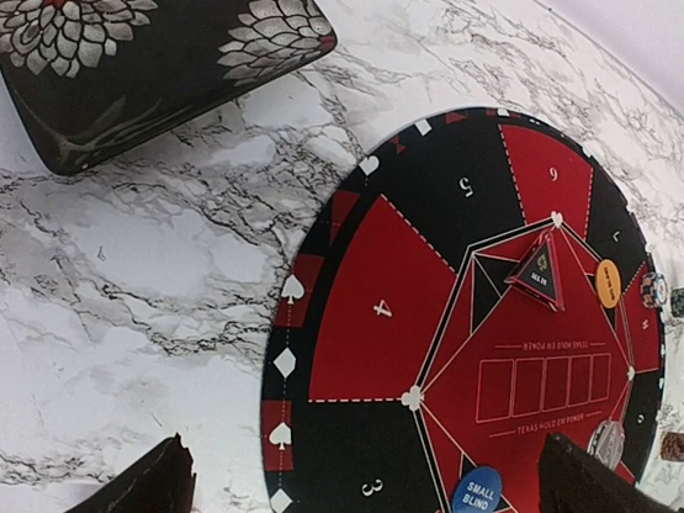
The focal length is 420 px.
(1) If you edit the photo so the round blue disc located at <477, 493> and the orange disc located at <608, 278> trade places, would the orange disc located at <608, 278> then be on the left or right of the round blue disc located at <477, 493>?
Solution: left
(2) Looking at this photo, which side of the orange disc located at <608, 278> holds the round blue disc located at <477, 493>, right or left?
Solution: left
